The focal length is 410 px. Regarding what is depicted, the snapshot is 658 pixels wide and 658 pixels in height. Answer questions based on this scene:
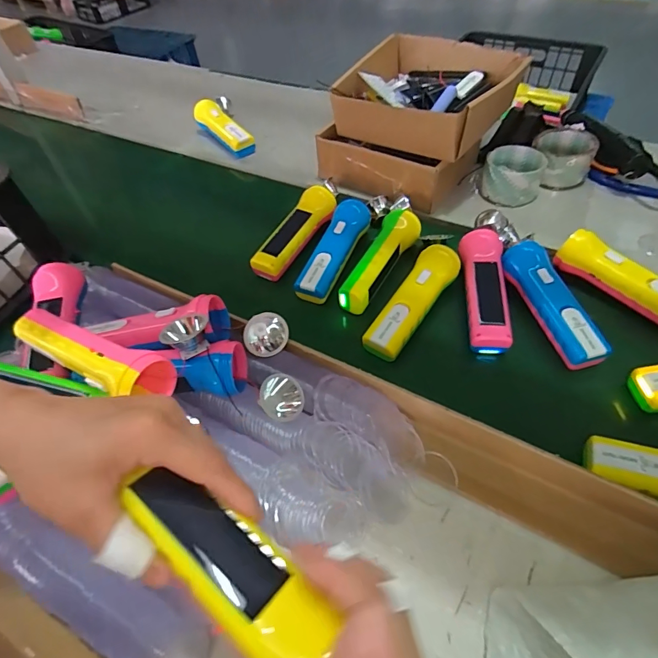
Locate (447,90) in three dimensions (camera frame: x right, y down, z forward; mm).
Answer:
(169, -339, 597)

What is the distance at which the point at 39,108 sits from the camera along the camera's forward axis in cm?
95.0

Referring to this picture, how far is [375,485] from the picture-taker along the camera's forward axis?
363 mm

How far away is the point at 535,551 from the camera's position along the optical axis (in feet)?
1.090

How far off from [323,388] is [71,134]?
93.7 centimetres

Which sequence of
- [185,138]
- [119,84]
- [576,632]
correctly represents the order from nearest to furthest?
[576,632], [185,138], [119,84]

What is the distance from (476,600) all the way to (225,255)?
0.783 metres

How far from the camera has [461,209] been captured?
2.041ft

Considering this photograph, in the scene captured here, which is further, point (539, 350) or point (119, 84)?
point (119, 84)

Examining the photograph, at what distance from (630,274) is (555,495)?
28.6 cm

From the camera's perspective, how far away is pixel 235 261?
3.000 feet

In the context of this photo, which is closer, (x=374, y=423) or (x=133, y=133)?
(x=374, y=423)

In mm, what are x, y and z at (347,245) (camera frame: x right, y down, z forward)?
(24, -111, 555)

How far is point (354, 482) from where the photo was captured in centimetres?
36.3

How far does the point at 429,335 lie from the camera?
0.510m

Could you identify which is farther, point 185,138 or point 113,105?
point 113,105

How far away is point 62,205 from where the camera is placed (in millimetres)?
1071

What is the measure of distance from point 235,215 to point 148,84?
474mm

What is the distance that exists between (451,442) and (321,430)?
4.88 inches

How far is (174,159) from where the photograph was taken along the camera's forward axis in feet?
2.702

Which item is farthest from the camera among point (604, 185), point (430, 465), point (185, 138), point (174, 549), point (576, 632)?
point (185, 138)

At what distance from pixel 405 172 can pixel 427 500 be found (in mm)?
456

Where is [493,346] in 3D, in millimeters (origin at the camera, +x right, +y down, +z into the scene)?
(180, 19, 450)
